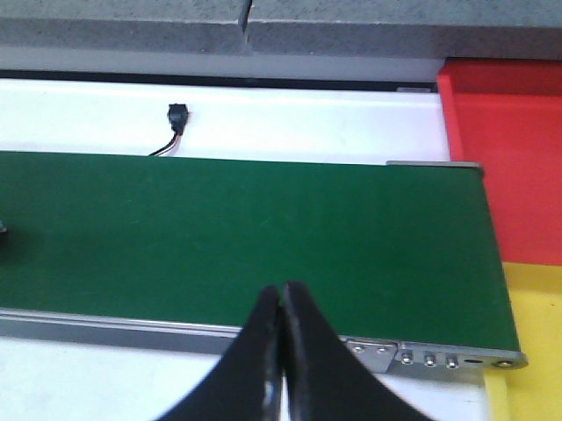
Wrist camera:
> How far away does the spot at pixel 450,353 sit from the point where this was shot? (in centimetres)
26.8 cm.
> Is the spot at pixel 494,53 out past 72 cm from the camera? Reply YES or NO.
NO.
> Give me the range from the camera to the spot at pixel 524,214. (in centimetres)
39.5 cm.
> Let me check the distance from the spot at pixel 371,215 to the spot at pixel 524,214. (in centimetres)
16.6 cm.
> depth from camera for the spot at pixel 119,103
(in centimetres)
51.8 cm.
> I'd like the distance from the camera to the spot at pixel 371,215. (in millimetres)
328 mm.
